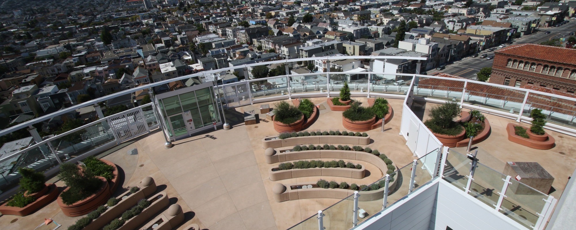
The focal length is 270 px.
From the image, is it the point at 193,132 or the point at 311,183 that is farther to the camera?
the point at 193,132

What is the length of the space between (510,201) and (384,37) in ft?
263

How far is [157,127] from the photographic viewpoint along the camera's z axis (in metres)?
12.0

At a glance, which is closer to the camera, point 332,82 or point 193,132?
point 193,132

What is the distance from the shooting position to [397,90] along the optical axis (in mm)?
12828

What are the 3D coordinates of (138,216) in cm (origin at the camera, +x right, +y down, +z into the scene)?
(-399, 271, 716)

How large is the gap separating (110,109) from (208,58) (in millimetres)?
31478

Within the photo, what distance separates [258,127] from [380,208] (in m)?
6.85

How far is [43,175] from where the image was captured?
8.22 meters

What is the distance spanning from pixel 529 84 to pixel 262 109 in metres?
34.5

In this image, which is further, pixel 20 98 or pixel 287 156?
pixel 20 98

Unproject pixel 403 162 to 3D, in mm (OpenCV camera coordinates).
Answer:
(3740, 1542, 8656)

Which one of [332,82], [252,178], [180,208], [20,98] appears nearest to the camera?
[180,208]

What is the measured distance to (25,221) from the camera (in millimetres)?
7559

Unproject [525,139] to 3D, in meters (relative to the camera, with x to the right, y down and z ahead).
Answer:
(7.58, 0.77, 8.55)

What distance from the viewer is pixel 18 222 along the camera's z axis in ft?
24.7

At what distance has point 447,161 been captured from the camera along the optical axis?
630 centimetres

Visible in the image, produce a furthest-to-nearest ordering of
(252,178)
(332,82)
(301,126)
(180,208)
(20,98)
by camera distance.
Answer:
(20,98) → (332,82) → (301,126) → (252,178) → (180,208)

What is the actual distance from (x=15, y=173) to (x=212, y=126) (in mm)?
6479

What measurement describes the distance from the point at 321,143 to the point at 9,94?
3513 inches

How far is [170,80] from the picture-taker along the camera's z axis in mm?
10594

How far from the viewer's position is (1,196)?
827 cm

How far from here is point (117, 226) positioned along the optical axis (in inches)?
270
